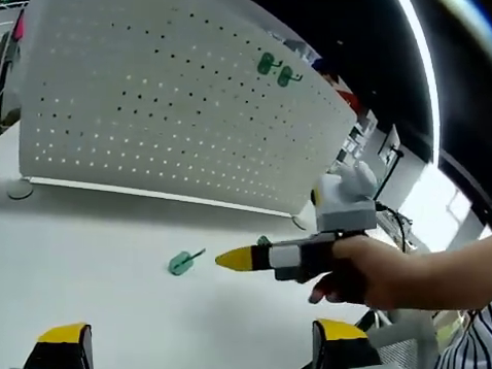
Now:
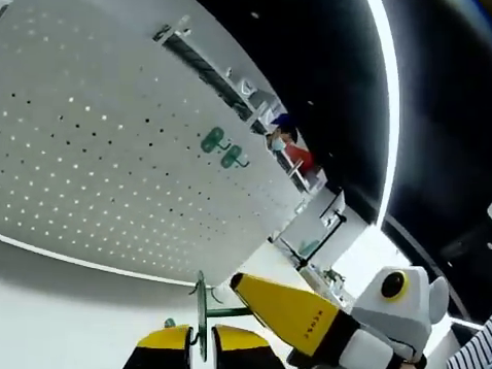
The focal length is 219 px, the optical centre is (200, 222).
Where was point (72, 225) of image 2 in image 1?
[155, 156]
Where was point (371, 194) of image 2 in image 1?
[421, 128]
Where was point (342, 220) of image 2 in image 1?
[399, 155]
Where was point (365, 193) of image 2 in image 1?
[416, 127]
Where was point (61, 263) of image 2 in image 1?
[148, 198]
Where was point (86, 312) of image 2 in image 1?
[181, 234]
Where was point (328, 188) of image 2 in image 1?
[380, 129]
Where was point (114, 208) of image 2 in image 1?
[194, 133]
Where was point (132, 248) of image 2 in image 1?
[214, 174]
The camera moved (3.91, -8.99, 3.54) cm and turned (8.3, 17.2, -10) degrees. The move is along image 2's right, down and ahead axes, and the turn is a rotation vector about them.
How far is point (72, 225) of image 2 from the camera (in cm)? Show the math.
Match in image 1: (155, 156)
Lens distortion: too large to triangulate
Estimated depth ≈ 30.9 cm
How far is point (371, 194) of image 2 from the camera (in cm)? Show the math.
Match in image 1: (421, 128)
Lens distortion: too large to triangulate
Estimated depth ≈ 360.0 cm
